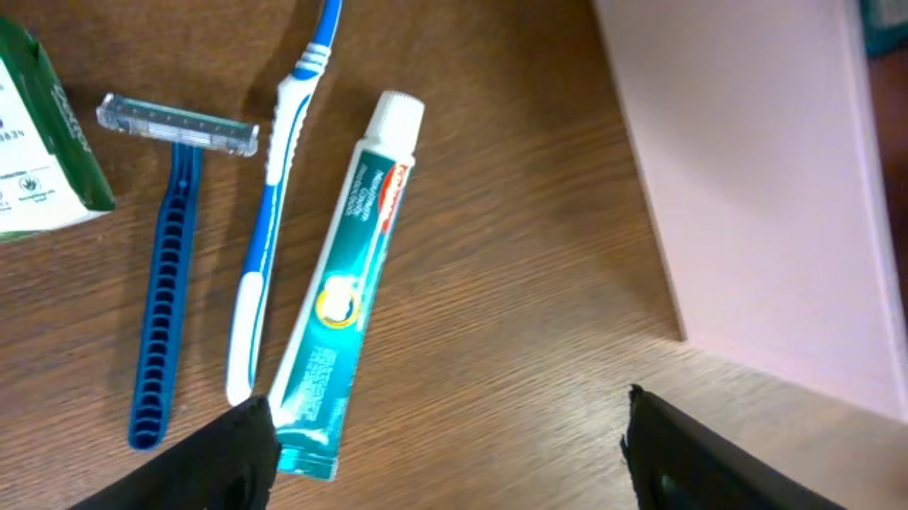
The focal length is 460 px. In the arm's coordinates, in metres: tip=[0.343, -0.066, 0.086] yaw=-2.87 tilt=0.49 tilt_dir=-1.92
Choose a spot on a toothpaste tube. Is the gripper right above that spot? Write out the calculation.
Toothpaste tube: at (314, 380)
Where the gripper would land: (382, 324)
Error right in the picture ≈ -0.027 m
Error up in the picture ≈ -0.014 m
Picture right, in the arm's axes = (cos(yaw), sin(yaw)) = (cos(-2.87), sin(-2.87)) = (-0.963, -0.268)
Picture up, in the arm's axes = (-sin(yaw), cos(yaw)) = (0.268, -0.963)
Move = error right × picture right + error up × picture up = -0.027 × (-0.963, -0.268) + (-0.014) × (0.268, -0.963) = (0.022, 0.021) m
Target = tip + move = (0.343, -0.066) + (0.022, 0.021) = (0.365, -0.045) m
Distance to move = √(0.022² + 0.021²) = 0.030 m
Lined up (within 0.02 m)? 0.030 ≥ 0.02, so no
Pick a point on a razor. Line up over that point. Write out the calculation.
Razor: at (196, 132)
Where the gripper would land: (382, 324)
Error right in the picture ≈ -0.061 m
Error up in the picture ≈ 0.069 m
Picture right, in the arm's axes = (cos(yaw), sin(yaw)) = (cos(-2.87), sin(-2.87)) = (-0.963, -0.268)
Picture up, in the arm's axes = (-sin(yaw), cos(yaw)) = (0.268, -0.963)
Move = error right × picture right + error up × picture up = -0.061 × (-0.963, -0.268) + 0.069 × (0.268, -0.963) = (0.077, -0.050) m
Target = tip + move = (0.343, -0.066) + (0.077, -0.050) = (0.420, -0.116) m
Distance to move = √(0.077² + (-0.050)²) = 0.092 m
Lined up before the move (within 0.02 m)? 0.092 ≥ 0.02, so no
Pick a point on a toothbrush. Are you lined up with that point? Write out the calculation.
Toothbrush: at (298, 85)
Where the gripper would land: (382, 324)
Error right in the picture ≈ -0.031 m
Error up in the picture ≈ 0.087 m
Picture right, in the arm's axes = (cos(yaw), sin(yaw)) = (cos(-2.87), sin(-2.87)) = (-0.963, -0.268)
Picture up, in the arm's axes = (-sin(yaw), cos(yaw)) = (0.268, -0.963)
Move = error right × picture right + error up × picture up = -0.031 × (-0.963, -0.268) + 0.087 × (0.268, -0.963) = (0.053, -0.075) m
Target = tip + move = (0.343, -0.066) + (0.053, -0.075) = (0.396, -0.141) m
Distance to move = √(0.053² + (-0.075)²) = 0.092 m
Lined up (within 0.02 m)? 0.092 ≥ 0.02, so no
